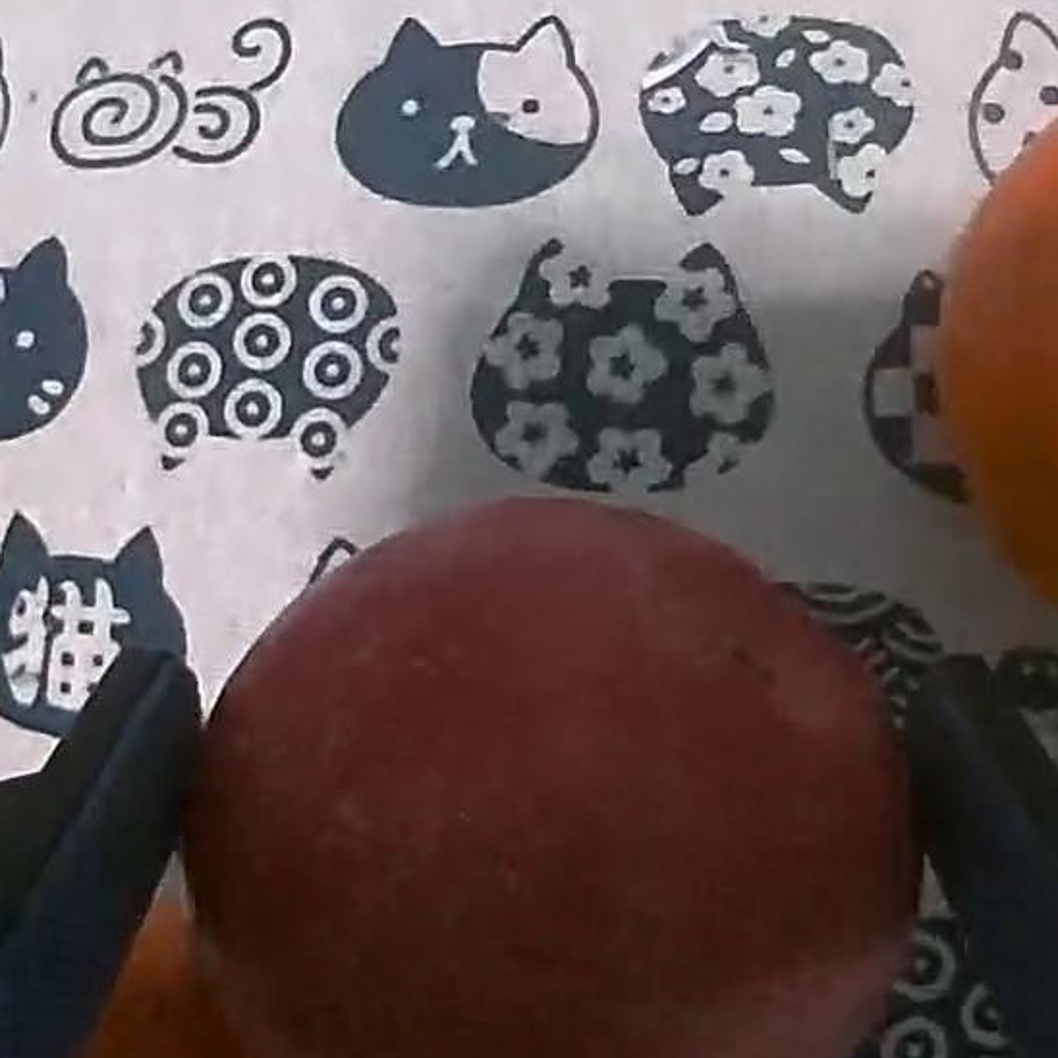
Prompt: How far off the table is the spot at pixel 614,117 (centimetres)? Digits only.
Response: 0.0

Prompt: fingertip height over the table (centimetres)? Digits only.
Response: 2.5

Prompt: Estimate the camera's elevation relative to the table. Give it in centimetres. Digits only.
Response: 15.8

